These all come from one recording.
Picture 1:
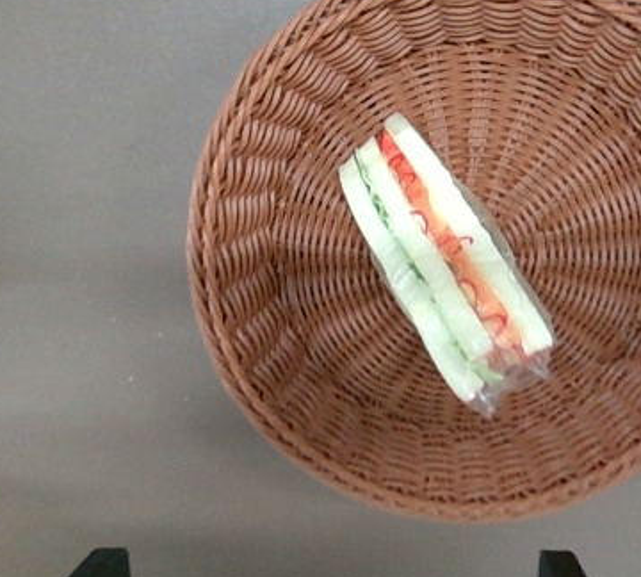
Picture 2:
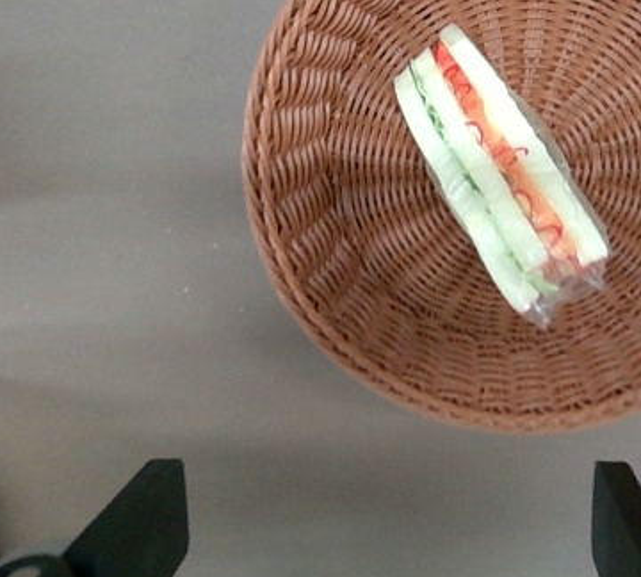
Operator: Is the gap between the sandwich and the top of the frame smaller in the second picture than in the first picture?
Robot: Yes.
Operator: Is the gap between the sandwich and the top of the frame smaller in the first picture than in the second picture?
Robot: No.
